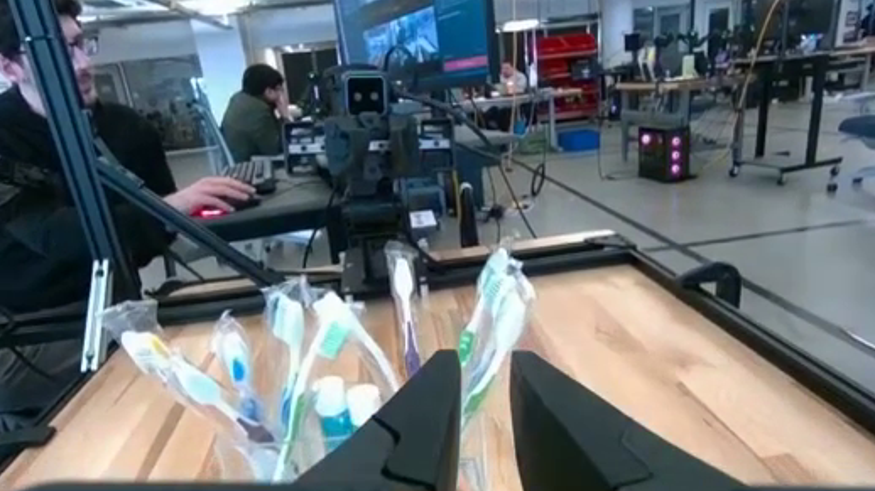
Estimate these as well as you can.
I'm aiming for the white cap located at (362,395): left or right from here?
left

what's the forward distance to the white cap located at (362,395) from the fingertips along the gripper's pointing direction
0.222 m

